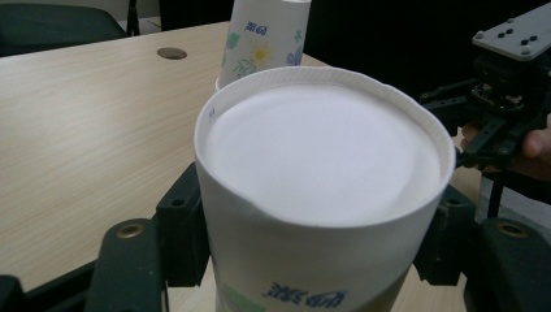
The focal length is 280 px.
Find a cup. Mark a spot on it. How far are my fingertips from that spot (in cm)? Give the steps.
Where the fingertips would meet: pixel (299, 174), depth ≈ 11.4 cm
Cup: pixel (326, 154), depth ≈ 7.0 cm
Ahead = object depth - fingertip depth = 7.0 - 11.4 = -4.4 cm
Right of the fingertips ≈ 0.3 cm
Down from the fingertips ≈ -0.8 cm
Total distance = sqrt(ahead^2 + right^2 + down^2) = sqrt((-4.4)^2 + 0.3^2 + (-0.8)^2) = 4.5 cm
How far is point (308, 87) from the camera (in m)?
0.090
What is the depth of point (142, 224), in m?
0.068
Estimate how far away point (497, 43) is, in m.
0.233
